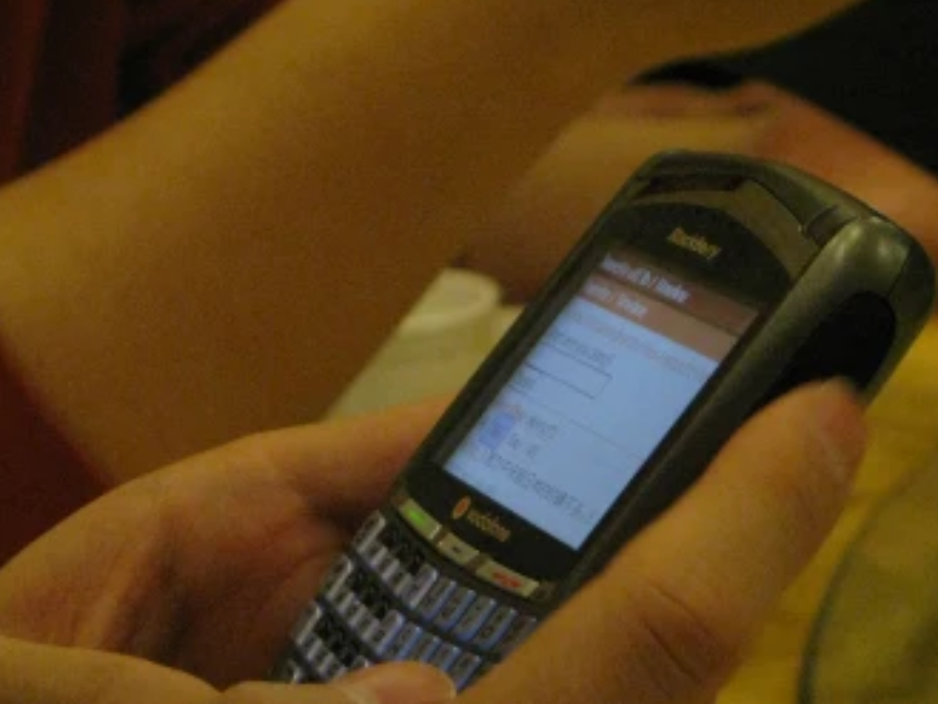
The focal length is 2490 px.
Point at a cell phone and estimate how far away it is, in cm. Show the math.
Pixel: (611, 403)
Edges: (275, 676), (851, 198)
Size in the image = √((851 − 275)² + (676 − 198)²) = 749 px
Real size ≈ 9.3 cm
Depth = focal length × real size ÷ size in the image = 2490 × 9.3 ÷ 749 = 30.9 cm
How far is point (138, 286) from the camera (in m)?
0.408
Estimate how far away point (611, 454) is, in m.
0.306
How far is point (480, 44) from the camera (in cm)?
41.7
